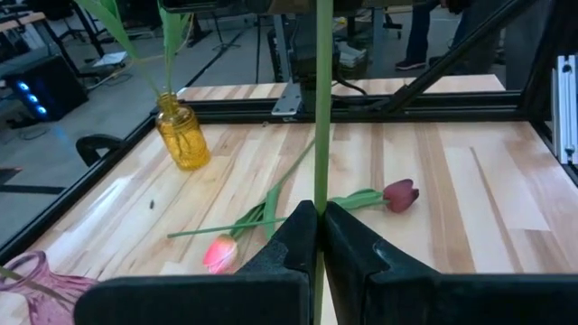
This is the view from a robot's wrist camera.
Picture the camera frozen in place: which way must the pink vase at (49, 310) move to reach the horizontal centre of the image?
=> right
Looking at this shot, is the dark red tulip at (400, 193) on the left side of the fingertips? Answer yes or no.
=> no
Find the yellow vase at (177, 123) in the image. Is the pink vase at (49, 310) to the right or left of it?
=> left
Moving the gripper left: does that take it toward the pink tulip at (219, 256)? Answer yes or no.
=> yes
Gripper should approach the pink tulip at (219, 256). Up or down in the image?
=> down
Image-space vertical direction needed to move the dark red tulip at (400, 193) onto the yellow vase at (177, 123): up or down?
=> up
